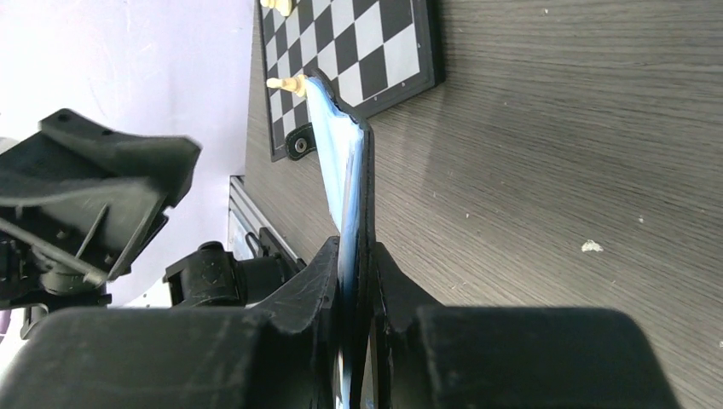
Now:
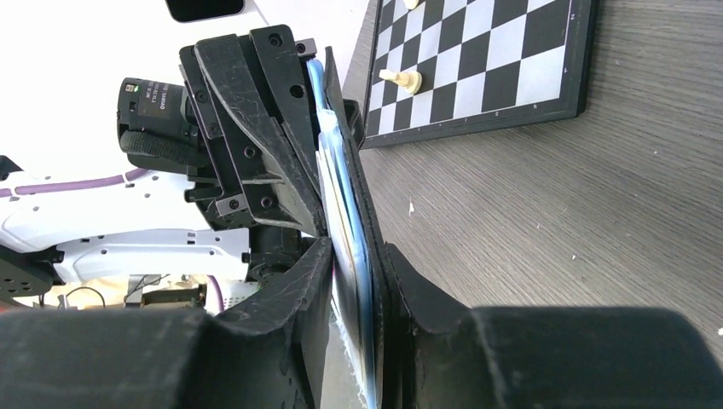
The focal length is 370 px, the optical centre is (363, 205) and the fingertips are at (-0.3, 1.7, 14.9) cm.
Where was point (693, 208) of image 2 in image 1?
[542, 146]
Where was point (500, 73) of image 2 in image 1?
[369, 60]
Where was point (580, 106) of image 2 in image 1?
[438, 75]
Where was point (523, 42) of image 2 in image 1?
[382, 27]
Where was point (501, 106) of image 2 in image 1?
[377, 90]
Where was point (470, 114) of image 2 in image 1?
[355, 104]
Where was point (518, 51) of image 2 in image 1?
[380, 36]
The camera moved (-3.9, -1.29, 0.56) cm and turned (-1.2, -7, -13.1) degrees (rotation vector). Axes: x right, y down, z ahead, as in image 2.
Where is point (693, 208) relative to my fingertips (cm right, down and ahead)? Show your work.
In image 1: (542, 146)
Lens distortion: small
Corrected for the turn = (542, 146) rotated by (1.2, 7, 13.1) degrees = (612, 184)
Parallax in x = 612 - 693 = -81 px
Pixels from centre = 612 - 363 = 249 px
Depth = (focal length · move right - pixels from centre · move ahead) / parallax = (370 · (-3.9) - 249 · 0.56) / (-81) = (-1443 - 139.44) / (-81) = -1582.44 / (-81) = 19.5 cm
Right of the camera ≈ 17.6 cm
Down from the camera ≈ 0.1 cm
Offset = (right, down, depth) - fingertips = (17.6, 0.1, 19.5) - (-0.3, 1.7, 14.9) = (17.9, -1.6, 4.6) cm
Is that point where the fingertips would close? no
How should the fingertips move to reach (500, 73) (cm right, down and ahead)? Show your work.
In image 1: (369, 60)
Lens distortion: small
Corrected for the turn = (369, 60) rotated by (1.2, 7, 13.1) degrees = (449, 59)
Parallax in x = 449 - 500 = -51 px
Pixels from centre = 449 - 363 = 86 px
Depth = (focal length · move right - pixels from centre · move ahead) / parallax = (370 · (-3.9) - 86 · 0.56) / (-51) = (-1443 - 48.16) / (-51) = -1491.16 / (-51) = 29.2 cm
Right of the camera = (x - centre x) · depth / focal length = (500 - 363) · 29.2 / 370 = 10.8 cm
Down from the camera = (y - centre y) · depth / focal length = (73 - 205) · 29.2 / 370 = -10.4 cm
Offset = (right, down, depth) - fingertips = (10.8, -10.4, 29.2) - (-0.3, 1.7, 14.9) = (11.1, -12.1, 14.3) cm
Is that point where the fingertips would close? no
